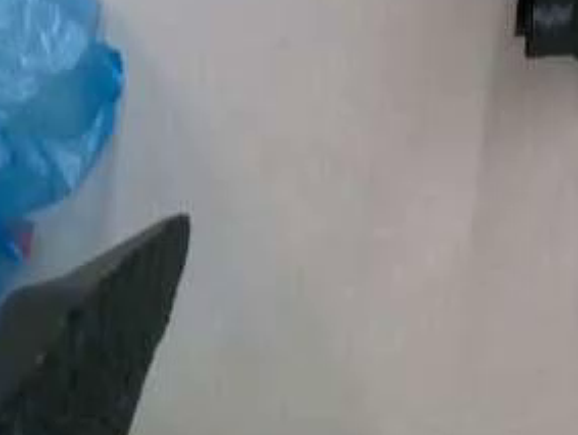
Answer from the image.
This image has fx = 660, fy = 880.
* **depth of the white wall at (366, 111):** 51.7 centimeters.
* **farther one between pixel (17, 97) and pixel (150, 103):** Pixel (150, 103).
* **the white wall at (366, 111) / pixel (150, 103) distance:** 16.4 centimeters.
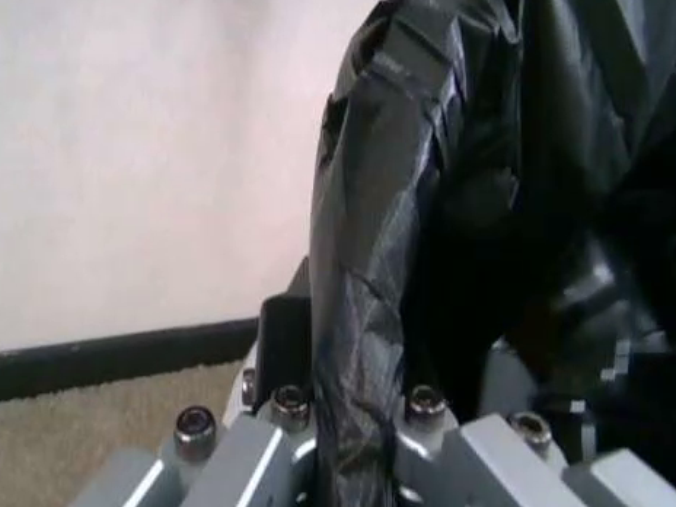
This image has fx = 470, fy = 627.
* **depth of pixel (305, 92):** 48.2 centimeters.
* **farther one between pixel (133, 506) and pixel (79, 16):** Pixel (79, 16).
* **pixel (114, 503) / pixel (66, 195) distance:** 40.0 centimeters.
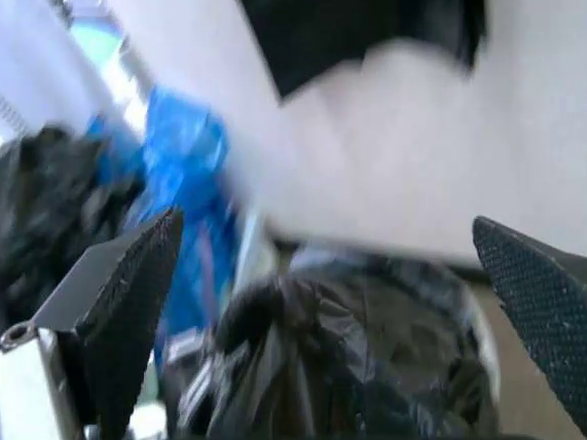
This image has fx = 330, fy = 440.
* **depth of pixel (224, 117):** 72.2 centimeters.
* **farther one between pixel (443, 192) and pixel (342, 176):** Pixel (342, 176).
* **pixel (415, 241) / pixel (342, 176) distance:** 17.3 centimeters.
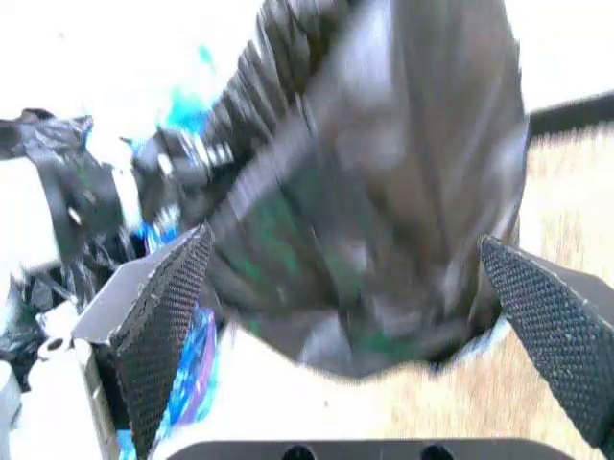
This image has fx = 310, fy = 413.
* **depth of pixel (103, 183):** 24.9 centimeters.
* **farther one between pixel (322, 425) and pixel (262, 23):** Pixel (322, 425).
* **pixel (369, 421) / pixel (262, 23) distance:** 41.4 centimeters.
